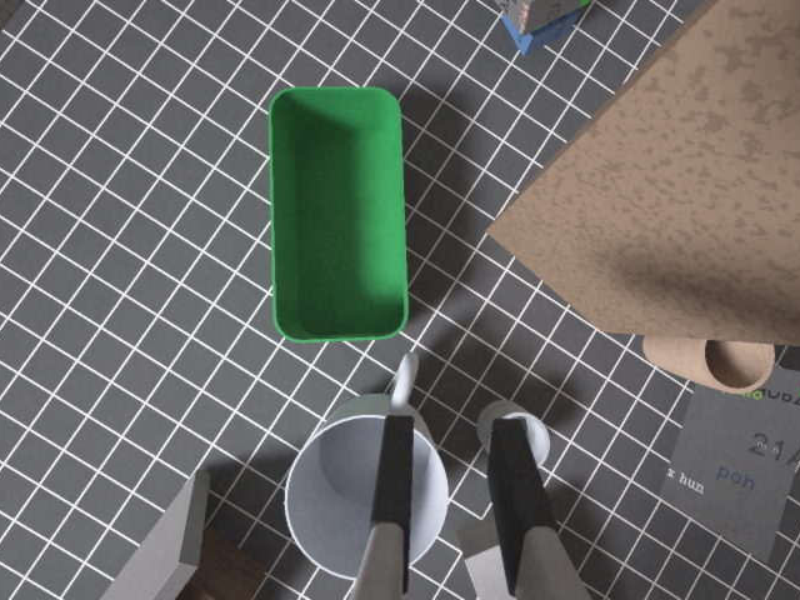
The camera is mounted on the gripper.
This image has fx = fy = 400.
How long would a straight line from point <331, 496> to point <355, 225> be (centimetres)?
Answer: 21 cm
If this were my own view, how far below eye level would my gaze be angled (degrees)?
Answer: 87°
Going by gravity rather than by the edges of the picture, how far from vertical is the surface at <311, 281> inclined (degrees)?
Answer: 90°
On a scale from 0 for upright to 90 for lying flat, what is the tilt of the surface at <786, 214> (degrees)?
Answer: 0°
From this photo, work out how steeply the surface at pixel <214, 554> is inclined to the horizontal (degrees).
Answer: 90°
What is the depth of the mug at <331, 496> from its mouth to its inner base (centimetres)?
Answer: 8 cm
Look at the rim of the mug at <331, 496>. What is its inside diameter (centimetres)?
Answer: 9 cm
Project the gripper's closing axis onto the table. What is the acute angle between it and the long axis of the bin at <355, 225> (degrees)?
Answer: 86°
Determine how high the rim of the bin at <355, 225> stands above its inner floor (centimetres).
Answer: 6 cm
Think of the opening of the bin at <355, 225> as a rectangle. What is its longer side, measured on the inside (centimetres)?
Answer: 16 cm
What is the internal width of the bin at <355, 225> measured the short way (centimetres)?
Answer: 8 cm
